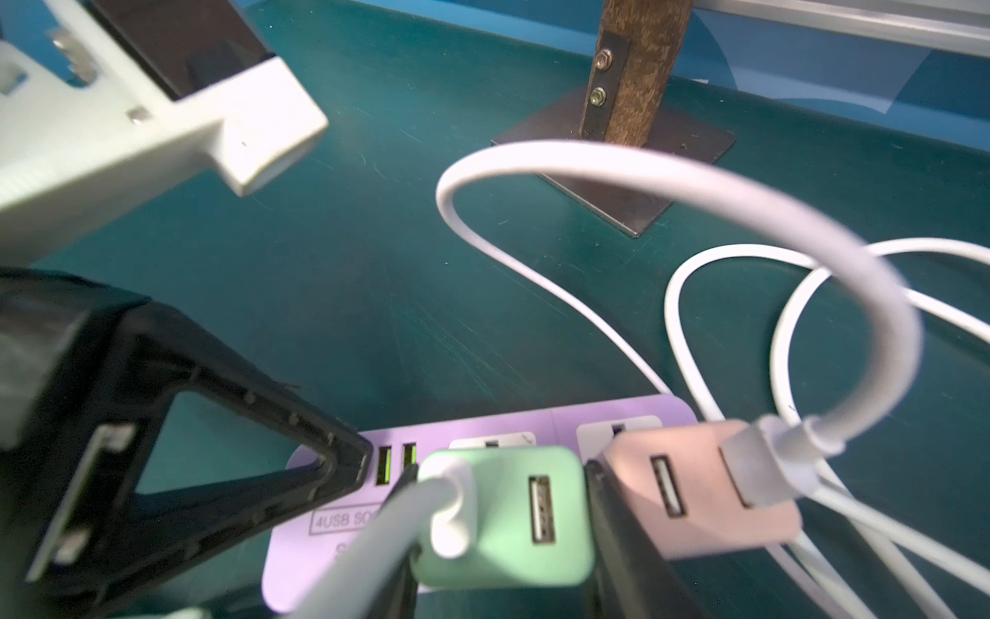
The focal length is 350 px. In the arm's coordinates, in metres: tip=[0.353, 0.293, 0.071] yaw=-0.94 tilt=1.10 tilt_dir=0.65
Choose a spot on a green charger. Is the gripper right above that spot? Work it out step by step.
Green charger: pixel (534, 549)
Spot straight below the gripper: (513, 491)
Gap right in the image: about 0.003 m
Gap up in the image: about -0.012 m
Image right, in the arm's axes = (cos(yaw), sin(yaw)) = (cos(-0.94), sin(-0.94)) = (0.590, -0.808)
Image up, in the arm's axes = (-sin(yaw), cos(yaw)) = (0.808, 0.590)
Move = gap right * image right + gap up * image up = 0.003 * (0.590, -0.808) + (-0.012) * (0.808, 0.590) = (-0.008, -0.010) m
New position = tip + move = (0.353, 0.293) + (-0.008, -0.010) = (0.345, 0.283) m
Length of the move = sqrt((-0.008)^2 + (-0.010)^2) = 0.013 m
Lined up (within 0.02 m)? 0.013 < 0.02, so yes
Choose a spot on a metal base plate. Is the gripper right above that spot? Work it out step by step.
Metal base plate: pixel (624, 209)
Spot straight below the gripper: (513, 491)
Gap right in the image: about 0.081 m
Gap up in the image: about 0.174 m
Image right, in the arm's axes = (cos(yaw), sin(yaw)) = (cos(-0.94), sin(-0.94)) = (0.590, -0.808)
Image up, in the arm's axes = (-sin(yaw), cos(yaw)) = (0.808, 0.590)
Move = gap right * image right + gap up * image up = 0.081 * (0.590, -0.808) + 0.174 * (0.808, 0.590) = (0.188, 0.037) m
New position = tip + move = (0.353, 0.293) + (0.188, 0.037) = (0.541, 0.330) m
Length of the move = sqrt(0.188^2 + 0.037^2) = 0.192 m
Lined up (within 0.02 m)? 0.192 >= 0.02, so no
